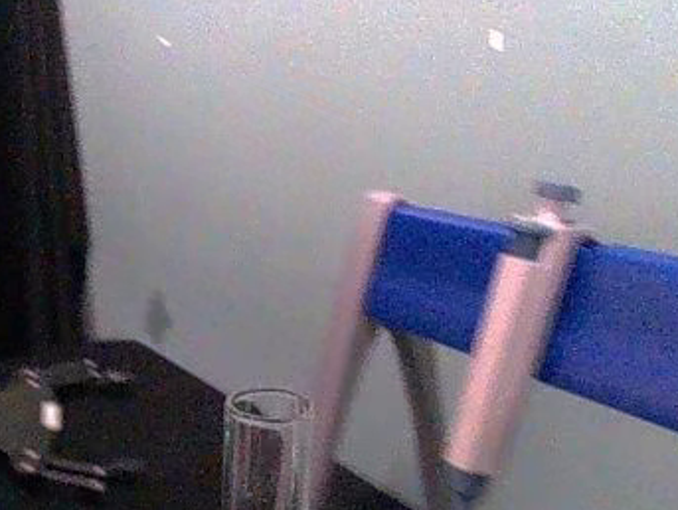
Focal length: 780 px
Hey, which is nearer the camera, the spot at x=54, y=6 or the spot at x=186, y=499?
the spot at x=186, y=499
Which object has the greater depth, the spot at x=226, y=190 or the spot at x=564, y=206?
the spot at x=226, y=190
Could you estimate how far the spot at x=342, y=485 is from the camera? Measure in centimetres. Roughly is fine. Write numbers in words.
sixty-six centimetres
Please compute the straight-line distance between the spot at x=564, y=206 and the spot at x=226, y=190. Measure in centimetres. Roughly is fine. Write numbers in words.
forty-seven centimetres
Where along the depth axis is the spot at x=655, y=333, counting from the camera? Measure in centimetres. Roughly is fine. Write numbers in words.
thirty-four centimetres
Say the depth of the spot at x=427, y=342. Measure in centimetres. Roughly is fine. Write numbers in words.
fifty-one centimetres
